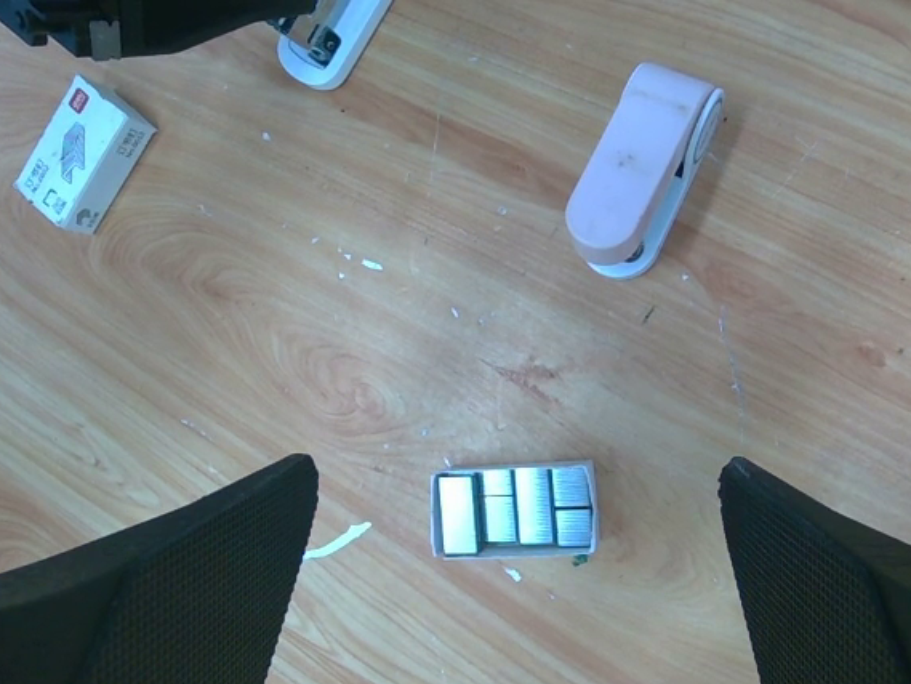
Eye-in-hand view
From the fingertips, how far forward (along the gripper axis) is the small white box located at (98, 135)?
About 0.166 meters.
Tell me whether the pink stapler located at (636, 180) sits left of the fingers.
No.
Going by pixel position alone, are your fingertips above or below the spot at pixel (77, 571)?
Above.
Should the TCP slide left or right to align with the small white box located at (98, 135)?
Left.
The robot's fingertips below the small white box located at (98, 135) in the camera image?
Yes.
